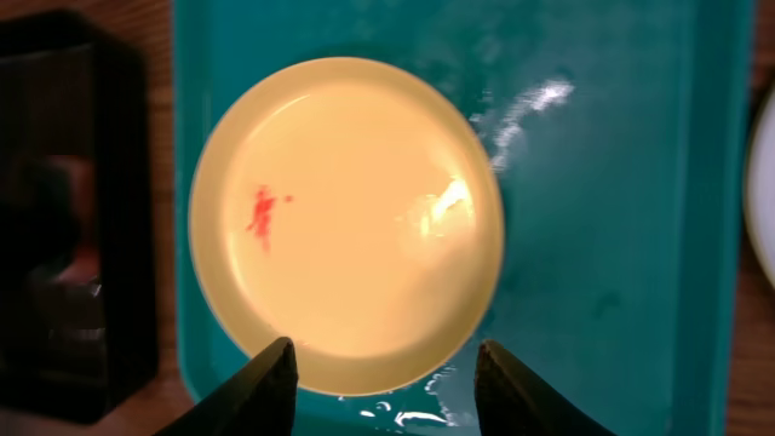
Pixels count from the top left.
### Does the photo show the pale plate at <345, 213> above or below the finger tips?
Above

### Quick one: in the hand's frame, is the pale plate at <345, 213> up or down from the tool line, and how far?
2.4 cm down

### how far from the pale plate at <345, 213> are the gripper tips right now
Approx. 14.4 cm

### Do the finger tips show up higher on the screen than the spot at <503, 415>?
Yes

